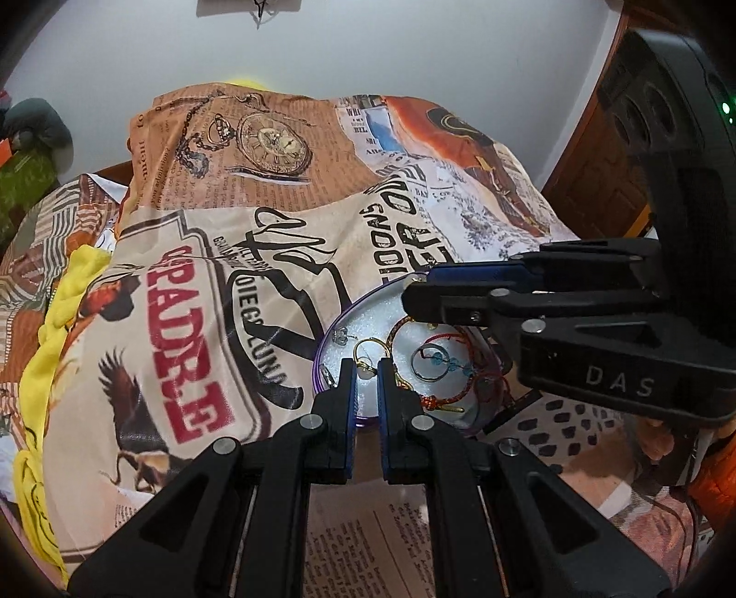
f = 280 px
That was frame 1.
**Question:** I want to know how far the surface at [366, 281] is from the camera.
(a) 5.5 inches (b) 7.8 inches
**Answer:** b

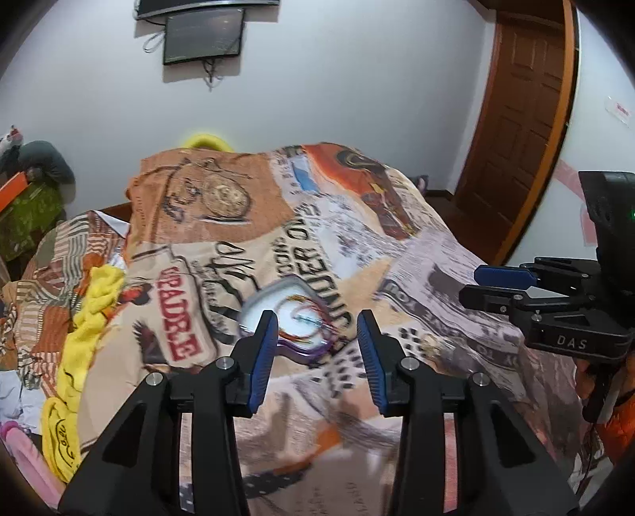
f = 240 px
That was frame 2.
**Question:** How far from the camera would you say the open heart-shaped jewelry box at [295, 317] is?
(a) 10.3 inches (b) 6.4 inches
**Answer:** a

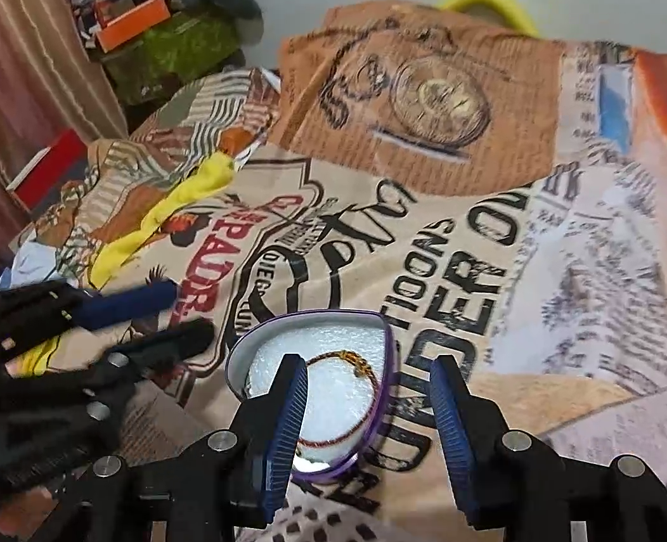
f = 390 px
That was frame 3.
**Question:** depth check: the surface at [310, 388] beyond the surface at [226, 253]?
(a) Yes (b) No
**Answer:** b

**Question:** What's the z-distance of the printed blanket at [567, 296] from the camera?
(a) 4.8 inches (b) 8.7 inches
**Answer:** b

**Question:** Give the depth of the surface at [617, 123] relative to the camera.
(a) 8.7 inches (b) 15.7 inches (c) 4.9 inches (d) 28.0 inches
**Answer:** b

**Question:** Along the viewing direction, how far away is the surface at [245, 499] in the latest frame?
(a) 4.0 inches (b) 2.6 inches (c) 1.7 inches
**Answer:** b

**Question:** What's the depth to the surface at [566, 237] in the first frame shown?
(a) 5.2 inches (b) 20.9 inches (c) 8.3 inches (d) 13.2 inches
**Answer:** d

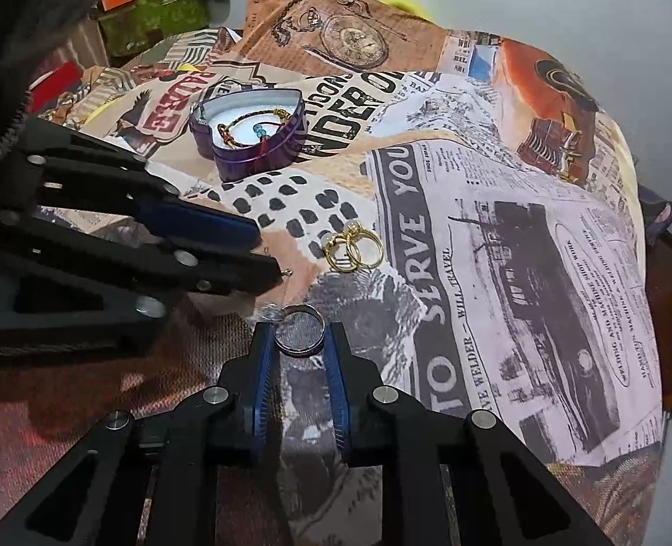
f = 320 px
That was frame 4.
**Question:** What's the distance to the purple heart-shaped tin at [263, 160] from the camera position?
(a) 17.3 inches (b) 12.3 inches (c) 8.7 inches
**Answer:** c

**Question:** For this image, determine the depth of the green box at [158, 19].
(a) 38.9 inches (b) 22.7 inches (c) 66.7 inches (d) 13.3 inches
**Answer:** a

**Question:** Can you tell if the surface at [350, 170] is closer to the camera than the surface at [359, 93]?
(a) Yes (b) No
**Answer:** a

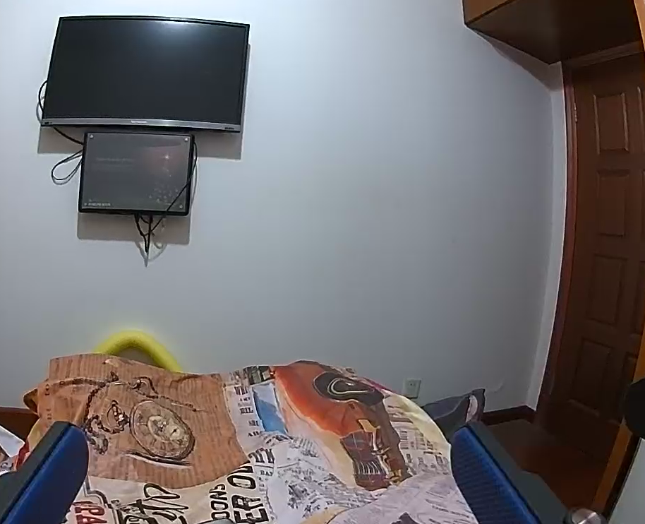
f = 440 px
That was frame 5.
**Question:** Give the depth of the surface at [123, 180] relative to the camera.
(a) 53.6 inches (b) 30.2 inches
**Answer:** a

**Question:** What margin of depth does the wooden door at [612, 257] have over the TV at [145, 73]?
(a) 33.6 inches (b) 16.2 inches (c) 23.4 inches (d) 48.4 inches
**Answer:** b

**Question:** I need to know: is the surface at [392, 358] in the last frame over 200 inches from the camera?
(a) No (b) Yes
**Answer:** a

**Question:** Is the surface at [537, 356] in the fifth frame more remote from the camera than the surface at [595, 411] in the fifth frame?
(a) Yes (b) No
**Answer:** a

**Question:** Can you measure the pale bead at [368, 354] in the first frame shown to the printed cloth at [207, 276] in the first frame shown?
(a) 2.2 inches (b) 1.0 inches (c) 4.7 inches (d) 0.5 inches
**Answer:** c

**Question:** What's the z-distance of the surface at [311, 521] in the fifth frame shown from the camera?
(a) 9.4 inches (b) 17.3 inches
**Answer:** b

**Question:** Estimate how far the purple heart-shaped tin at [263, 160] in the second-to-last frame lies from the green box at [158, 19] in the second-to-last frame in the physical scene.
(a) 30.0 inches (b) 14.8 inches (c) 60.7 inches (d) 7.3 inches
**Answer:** c

